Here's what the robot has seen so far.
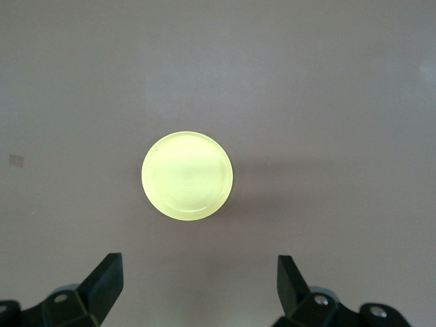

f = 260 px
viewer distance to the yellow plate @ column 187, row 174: 549 mm
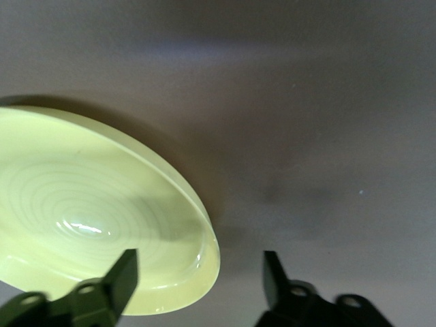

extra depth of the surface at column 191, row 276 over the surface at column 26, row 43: 79 mm
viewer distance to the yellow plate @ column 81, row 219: 172 mm
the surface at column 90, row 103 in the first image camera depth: 529 mm
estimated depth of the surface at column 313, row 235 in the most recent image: 163 mm
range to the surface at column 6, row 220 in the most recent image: 181 mm
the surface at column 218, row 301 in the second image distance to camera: 223 mm
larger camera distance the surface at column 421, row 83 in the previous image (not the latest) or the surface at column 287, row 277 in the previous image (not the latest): the surface at column 421, row 83 in the previous image (not the latest)
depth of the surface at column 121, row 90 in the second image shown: 120 mm
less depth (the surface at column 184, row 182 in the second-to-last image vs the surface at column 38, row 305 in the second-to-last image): the surface at column 38, row 305 in the second-to-last image
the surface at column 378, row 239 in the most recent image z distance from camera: 159 mm
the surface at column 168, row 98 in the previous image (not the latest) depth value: 528 mm
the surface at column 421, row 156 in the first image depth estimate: 544 mm
